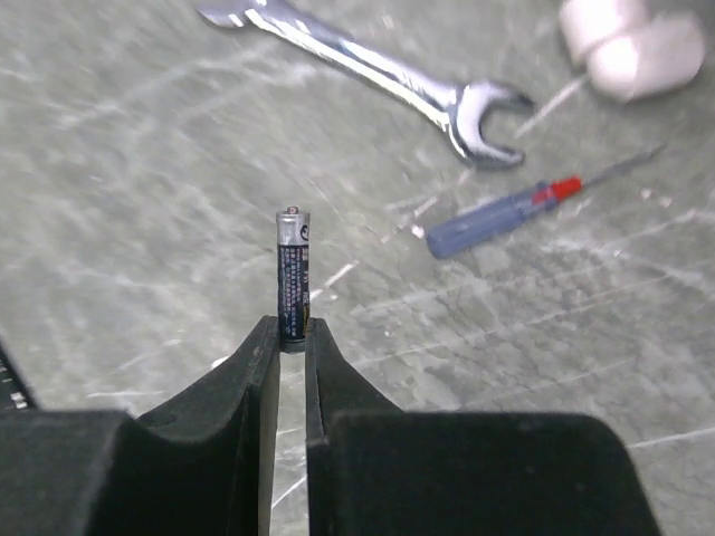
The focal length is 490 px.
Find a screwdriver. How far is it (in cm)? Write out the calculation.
Location: (495, 218)
Opposite edges: (428, 247), (664, 147)
Apparent size = √((664 − 428)² + (247 − 147)²) = 256 px
Physical size ≈ 13.7 cm
Distance from the camera = focal length × physical size ÷ apparent size = 490 × 13.7 ÷ 256 = 26.2 cm
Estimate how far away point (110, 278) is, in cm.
30.9
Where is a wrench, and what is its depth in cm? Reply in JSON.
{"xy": [455, 105], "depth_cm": 27.2}
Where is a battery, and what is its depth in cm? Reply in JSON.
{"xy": [291, 218], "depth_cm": 14.1}
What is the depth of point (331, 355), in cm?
10.8
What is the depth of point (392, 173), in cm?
28.3
